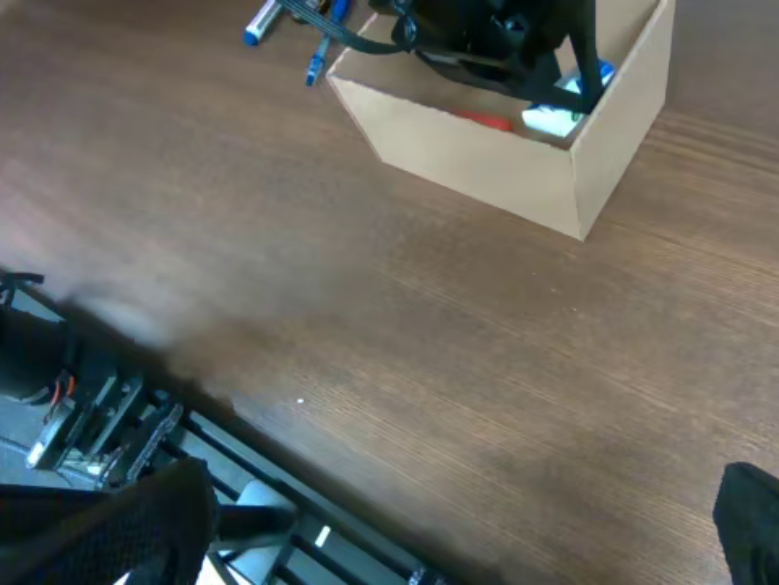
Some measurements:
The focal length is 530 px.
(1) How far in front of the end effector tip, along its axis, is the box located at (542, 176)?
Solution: 9.9 inches.
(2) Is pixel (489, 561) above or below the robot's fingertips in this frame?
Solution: Below.
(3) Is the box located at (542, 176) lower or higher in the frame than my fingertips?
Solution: Higher.
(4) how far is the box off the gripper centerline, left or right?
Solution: Right: 1.8 inches.
